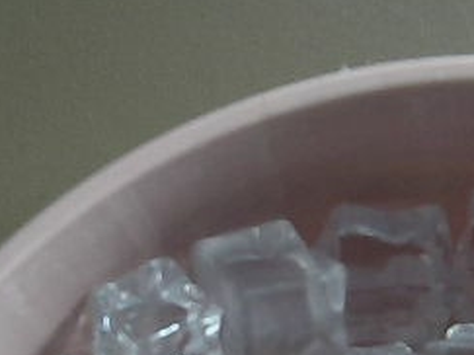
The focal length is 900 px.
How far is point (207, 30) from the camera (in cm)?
22.1
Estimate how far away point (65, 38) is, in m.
0.221
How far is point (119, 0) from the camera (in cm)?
22.0
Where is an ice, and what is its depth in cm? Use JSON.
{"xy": [395, 252], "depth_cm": 17.4}
